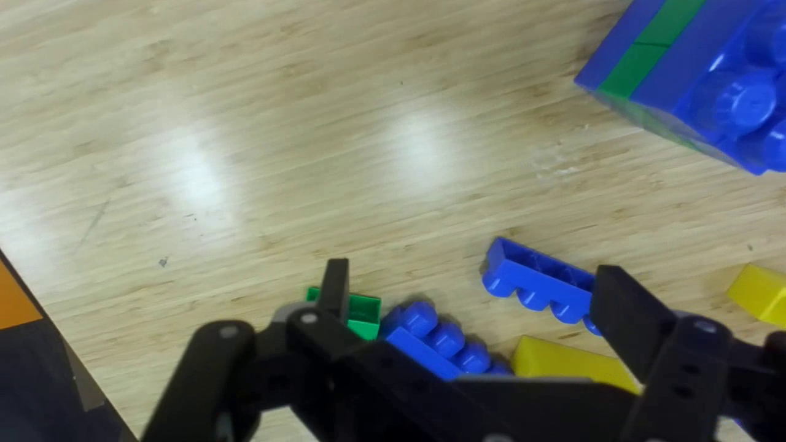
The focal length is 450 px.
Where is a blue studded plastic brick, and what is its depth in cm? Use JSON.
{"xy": [549, 284], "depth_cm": 34.2}
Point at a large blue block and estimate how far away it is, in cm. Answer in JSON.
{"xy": [610, 43], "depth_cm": 28.3}
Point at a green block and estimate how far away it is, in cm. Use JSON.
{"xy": [364, 304], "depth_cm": 37.9}
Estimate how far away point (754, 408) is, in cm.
11.4
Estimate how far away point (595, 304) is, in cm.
16.0
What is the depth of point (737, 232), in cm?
36.0
